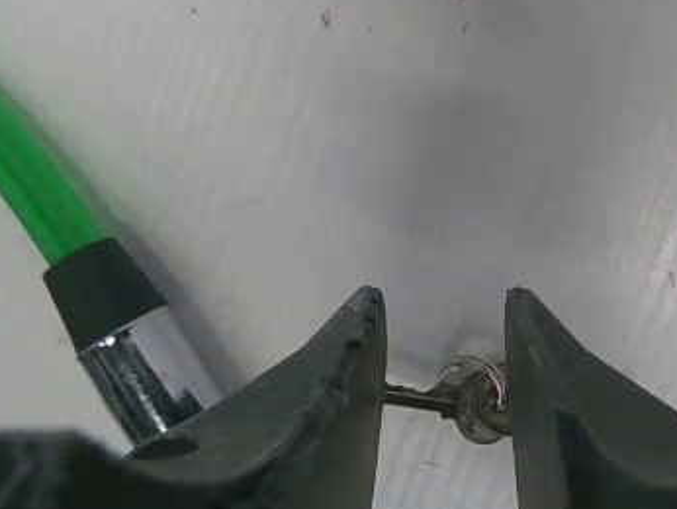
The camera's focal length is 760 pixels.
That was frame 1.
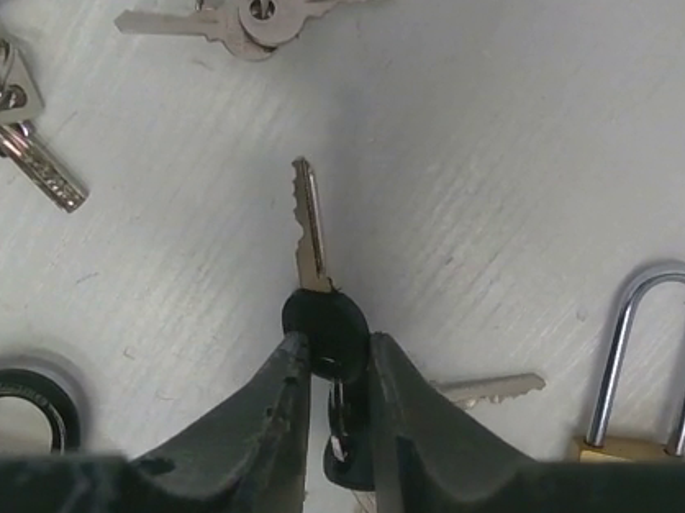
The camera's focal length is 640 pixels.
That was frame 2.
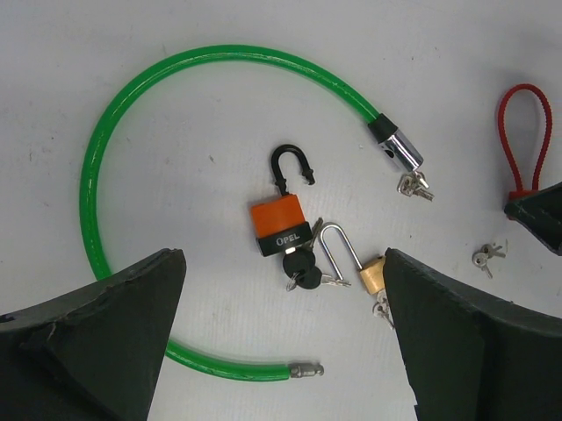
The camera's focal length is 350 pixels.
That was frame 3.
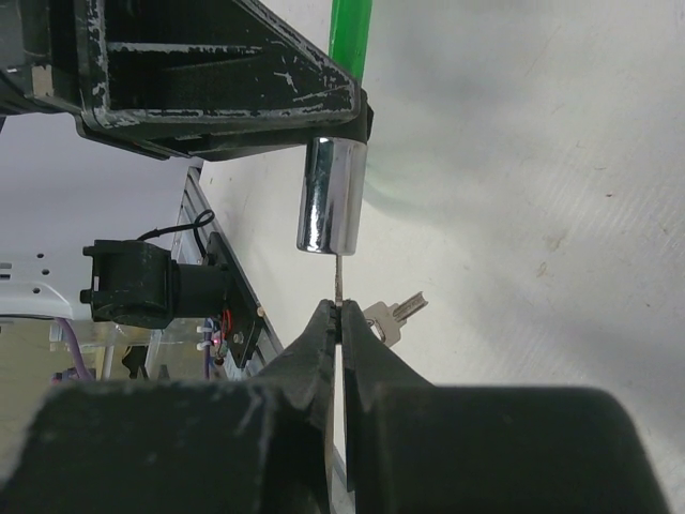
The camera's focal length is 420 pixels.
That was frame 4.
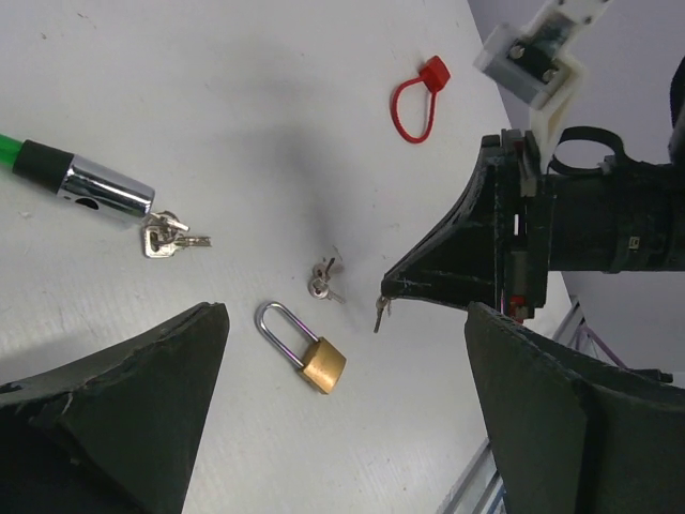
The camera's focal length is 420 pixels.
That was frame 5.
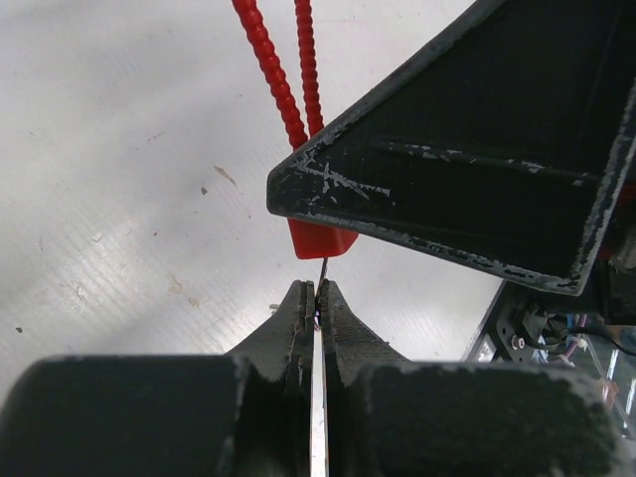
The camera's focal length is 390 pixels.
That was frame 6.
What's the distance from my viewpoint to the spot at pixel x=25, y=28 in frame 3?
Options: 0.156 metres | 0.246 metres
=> 0.246 metres
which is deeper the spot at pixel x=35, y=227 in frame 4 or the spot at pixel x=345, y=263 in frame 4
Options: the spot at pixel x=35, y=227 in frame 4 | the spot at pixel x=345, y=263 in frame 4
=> the spot at pixel x=35, y=227 in frame 4
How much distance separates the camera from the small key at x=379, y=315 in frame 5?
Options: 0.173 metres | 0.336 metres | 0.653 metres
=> 0.336 metres
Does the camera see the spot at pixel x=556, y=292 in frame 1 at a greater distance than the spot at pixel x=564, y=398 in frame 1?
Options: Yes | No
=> Yes
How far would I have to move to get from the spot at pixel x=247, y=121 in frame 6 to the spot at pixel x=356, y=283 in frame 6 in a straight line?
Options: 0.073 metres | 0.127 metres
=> 0.127 metres
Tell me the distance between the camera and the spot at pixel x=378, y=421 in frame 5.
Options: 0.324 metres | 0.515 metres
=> 0.324 metres
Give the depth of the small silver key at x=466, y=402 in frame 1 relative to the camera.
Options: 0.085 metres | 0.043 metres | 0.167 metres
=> 0.167 metres
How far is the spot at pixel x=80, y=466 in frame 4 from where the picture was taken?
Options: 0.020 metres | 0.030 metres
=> 0.030 metres
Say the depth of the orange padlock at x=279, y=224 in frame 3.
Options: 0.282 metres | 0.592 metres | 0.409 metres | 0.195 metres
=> 0.282 metres
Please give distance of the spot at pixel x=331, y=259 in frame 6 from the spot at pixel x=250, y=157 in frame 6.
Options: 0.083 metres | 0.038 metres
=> 0.083 metres
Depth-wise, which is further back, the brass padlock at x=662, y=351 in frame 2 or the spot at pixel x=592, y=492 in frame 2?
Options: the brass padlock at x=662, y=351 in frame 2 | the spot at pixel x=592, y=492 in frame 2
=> the brass padlock at x=662, y=351 in frame 2
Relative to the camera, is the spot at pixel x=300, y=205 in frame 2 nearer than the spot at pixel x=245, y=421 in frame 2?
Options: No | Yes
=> No
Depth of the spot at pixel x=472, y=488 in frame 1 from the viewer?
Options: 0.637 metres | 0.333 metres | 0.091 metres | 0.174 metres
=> 0.174 metres
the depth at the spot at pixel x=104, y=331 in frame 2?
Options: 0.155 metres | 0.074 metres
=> 0.155 metres
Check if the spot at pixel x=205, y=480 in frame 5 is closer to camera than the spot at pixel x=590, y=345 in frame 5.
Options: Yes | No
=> Yes
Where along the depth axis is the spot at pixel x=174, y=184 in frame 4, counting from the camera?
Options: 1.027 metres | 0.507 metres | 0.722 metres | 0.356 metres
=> 0.722 metres
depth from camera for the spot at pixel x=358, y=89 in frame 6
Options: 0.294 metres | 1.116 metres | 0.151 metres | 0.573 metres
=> 0.294 metres
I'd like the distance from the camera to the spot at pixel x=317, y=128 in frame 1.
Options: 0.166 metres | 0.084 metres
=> 0.166 metres
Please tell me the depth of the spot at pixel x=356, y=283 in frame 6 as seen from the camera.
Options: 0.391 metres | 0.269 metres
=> 0.269 metres
